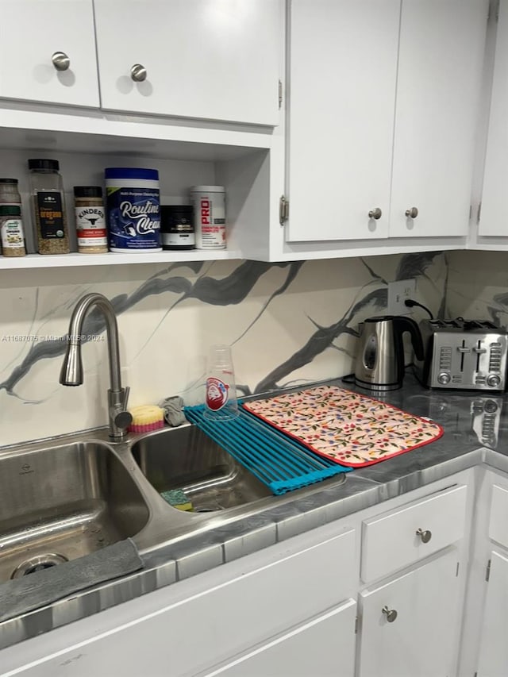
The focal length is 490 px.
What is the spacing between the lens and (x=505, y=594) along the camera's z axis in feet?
4.11

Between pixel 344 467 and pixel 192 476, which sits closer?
pixel 344 467

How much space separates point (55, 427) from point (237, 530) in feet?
2.00

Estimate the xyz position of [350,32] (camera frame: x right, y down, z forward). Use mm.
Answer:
(222, -705, 1135)

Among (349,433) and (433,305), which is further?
(433,305)

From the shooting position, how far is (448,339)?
5.16 feet

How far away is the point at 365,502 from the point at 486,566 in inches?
19.6

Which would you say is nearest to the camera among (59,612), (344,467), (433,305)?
(59,612)

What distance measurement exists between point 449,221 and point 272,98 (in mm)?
668

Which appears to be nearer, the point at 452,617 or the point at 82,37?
the point at 82,37

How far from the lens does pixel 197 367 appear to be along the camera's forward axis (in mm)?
1436

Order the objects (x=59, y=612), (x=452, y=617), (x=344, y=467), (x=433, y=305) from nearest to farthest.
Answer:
(x=59, y=612), (x=344, y=467), (x=452, y=617), (x=433, y=305)

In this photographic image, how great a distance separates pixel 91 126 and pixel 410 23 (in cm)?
85

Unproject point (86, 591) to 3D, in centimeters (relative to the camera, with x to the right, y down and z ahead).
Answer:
(-26, 40, 77)

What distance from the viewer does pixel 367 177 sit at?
1241 millimetres

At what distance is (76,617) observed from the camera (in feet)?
2.53

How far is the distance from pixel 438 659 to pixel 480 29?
1.71m

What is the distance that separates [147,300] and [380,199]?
67 centimetres

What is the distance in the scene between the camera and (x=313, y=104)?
3.69 feet

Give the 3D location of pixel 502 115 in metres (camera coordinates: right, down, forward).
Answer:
(0.68, -0.62, 1.36)

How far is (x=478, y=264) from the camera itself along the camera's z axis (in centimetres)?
179

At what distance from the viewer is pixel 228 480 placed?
130 centimetres

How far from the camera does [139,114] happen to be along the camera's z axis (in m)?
0.95
